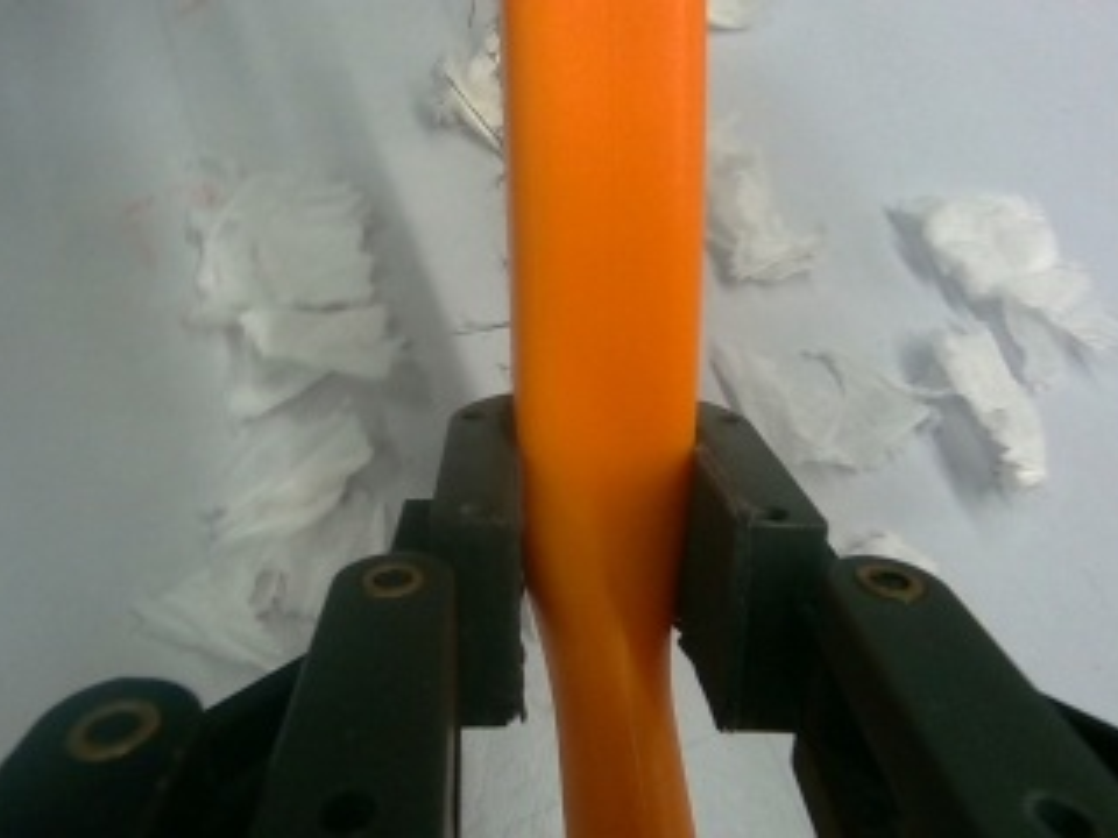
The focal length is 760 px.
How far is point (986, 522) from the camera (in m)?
0.216
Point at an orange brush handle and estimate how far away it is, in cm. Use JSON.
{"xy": [602, 57], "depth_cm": 7.7}
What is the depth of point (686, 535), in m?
0.092
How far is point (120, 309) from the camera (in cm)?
20.7
